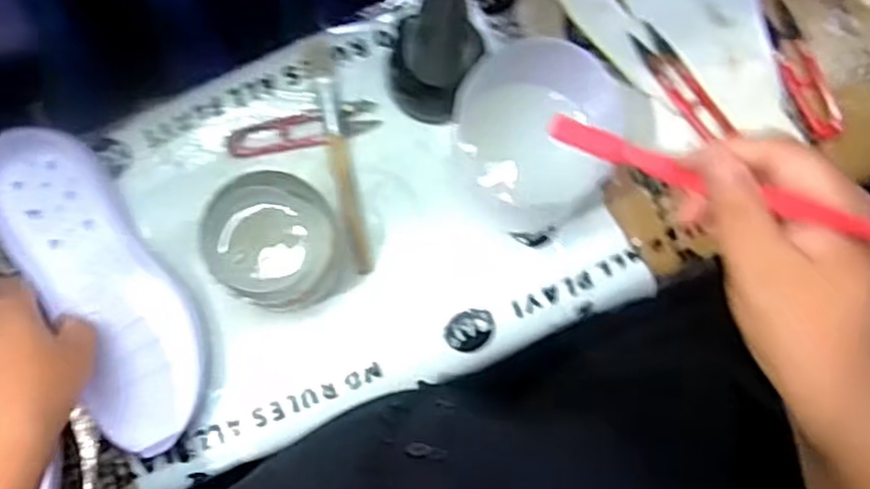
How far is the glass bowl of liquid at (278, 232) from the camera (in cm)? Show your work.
Edges: (198, 242), (339, 243)
Physical size ≈ 9.0 cm
Size in the image = √((339 − 198)² + (243 − 242)²) = 141 px
Focal length ≈ 740 px
Distance from the camera = focal length × physical size / size in the image = 740 × 9.0 / 141 = 47.2 cm
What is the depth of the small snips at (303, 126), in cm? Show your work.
Edges: (226, 151), (379, 118)
Physical size ≈ 10.6 cm
Size in the image = √((379 − 226)² + (151 − 118)²) = 157 px
Distance from the camera = focal length × physical size / size in the image = 740 × 10.6 / 157 = 50.0 cm
